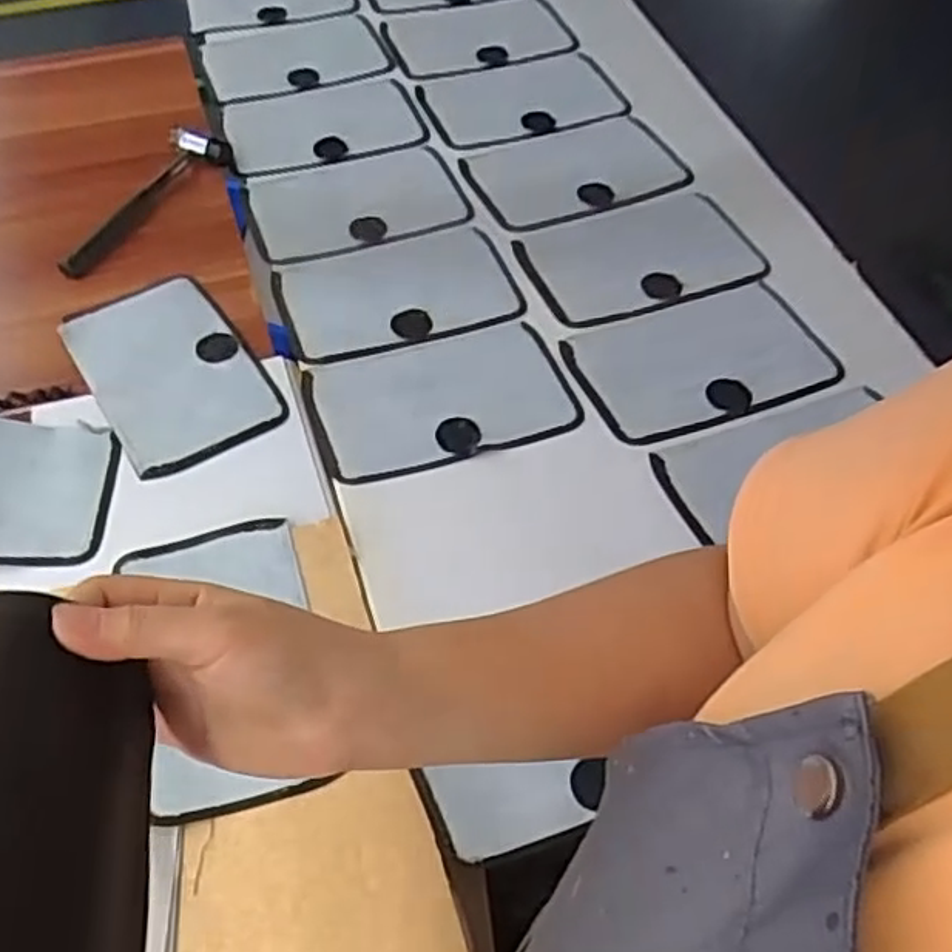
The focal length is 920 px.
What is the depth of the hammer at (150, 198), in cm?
94.5
